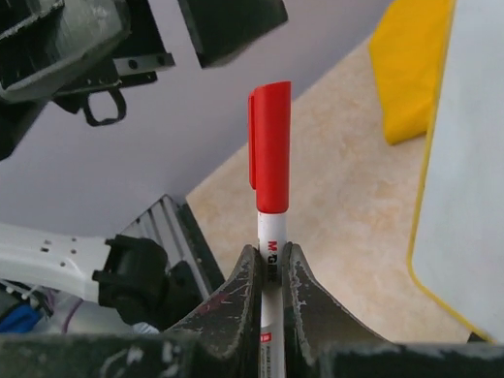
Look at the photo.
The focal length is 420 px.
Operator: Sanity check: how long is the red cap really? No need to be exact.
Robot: 0.04 meters
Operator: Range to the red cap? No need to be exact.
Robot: 0.12 meters
